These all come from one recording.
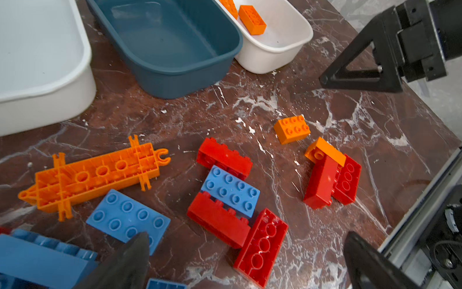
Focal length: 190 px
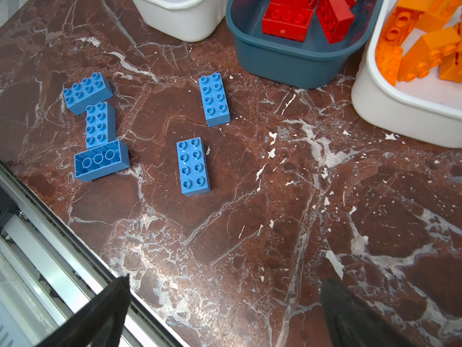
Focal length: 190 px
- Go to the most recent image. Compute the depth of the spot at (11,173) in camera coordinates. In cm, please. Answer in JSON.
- {"estimate_cm": 27.9}
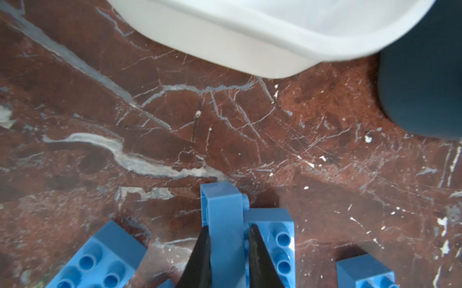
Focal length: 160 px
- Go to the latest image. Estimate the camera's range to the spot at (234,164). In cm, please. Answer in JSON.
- {"estimate_cm": 11.9}
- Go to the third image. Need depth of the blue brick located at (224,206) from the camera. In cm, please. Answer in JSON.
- {"estimate_cm": 8.5}
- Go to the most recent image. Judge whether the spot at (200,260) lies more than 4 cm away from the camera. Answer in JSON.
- {"estimate": true}
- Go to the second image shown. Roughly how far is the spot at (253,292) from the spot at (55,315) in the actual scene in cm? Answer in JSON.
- {"estimate_cm": 23.2}
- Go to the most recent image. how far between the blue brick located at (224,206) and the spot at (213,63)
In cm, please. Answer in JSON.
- {"estimate_cm": 8.9}
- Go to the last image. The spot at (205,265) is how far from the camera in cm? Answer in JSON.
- {"estimate_cm": 6.9}
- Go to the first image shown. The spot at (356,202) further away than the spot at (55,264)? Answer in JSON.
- {"estimate": true}
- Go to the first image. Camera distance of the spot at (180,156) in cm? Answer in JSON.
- {"estimate_cm": 25.2}
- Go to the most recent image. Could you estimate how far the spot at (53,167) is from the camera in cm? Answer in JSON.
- {"estimate_cm": 10.3}
